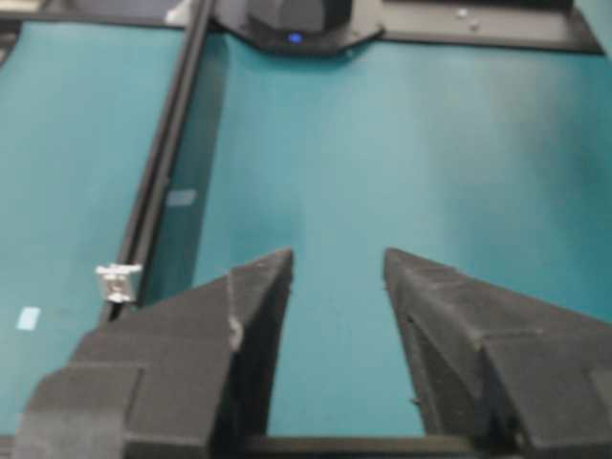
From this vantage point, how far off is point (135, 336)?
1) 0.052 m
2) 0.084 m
2
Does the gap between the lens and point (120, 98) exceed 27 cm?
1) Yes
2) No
1
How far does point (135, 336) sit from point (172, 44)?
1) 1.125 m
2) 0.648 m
2
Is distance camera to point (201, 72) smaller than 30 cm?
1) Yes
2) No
2
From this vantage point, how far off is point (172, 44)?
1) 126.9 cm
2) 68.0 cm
2
